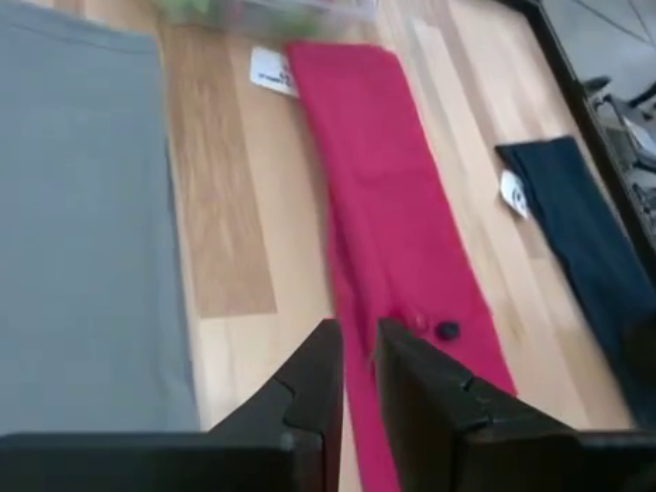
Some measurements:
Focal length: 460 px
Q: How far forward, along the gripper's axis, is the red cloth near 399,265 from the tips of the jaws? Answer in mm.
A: 194 mm
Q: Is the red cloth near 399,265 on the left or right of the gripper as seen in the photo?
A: right
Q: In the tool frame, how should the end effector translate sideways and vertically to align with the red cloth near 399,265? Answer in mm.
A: right: 47 mm / down: 60 mm
